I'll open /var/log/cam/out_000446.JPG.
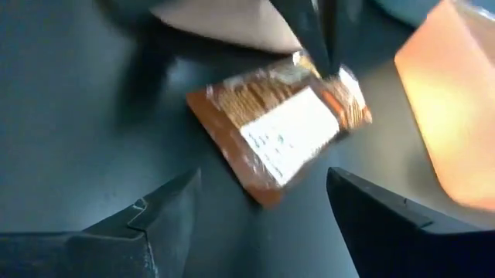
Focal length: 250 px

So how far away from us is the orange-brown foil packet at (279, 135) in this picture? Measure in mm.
Estimated at 151 millimetres.
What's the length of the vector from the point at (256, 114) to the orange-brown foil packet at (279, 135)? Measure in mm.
Just about 19 millimetres.
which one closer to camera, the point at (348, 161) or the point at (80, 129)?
I'd say the point at (80, 129).
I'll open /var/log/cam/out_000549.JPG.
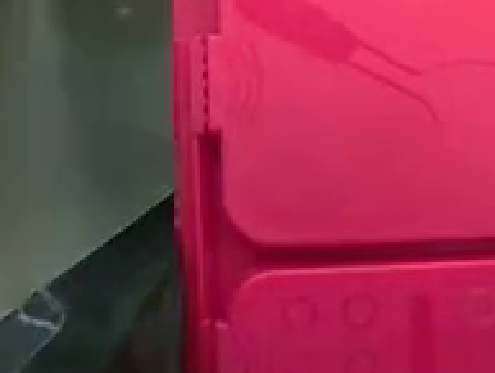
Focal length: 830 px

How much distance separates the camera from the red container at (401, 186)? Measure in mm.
Around 87 millimetres.
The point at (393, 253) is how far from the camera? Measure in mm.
89 millimetres from the camera.
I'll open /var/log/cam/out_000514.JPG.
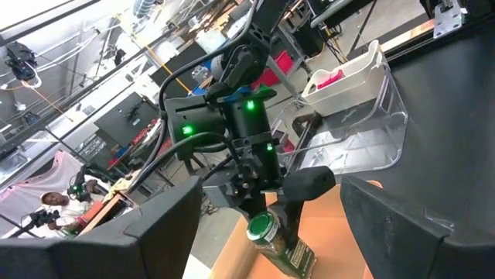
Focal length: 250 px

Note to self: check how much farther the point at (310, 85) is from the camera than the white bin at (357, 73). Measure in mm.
I'd say 165 millimetres.
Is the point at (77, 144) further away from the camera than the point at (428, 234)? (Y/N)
Y
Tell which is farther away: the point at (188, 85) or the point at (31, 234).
The point at (188, 85) is farther.
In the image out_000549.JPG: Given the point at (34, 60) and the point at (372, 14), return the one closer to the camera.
The point at (372, 14) sits closer.
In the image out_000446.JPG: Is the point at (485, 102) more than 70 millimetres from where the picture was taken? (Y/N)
Y
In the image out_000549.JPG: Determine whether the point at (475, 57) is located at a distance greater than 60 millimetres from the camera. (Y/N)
Y
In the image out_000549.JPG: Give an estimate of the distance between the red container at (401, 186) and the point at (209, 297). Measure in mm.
approx 23 millimetres
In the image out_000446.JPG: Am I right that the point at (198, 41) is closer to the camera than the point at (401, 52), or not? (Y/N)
Y
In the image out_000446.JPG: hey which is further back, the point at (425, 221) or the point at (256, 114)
It's the point at (256, 114).
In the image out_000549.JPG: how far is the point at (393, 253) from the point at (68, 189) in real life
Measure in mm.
Roughly 109 millimetres.
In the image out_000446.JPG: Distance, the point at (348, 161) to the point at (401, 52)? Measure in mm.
The distance is about 164 millimetres.
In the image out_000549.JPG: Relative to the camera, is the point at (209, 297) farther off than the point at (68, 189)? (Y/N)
N
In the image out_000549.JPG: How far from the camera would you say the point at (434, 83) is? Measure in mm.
Approximately 86 millimetres.
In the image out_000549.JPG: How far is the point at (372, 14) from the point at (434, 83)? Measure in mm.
That's roughly 10 millimetres.
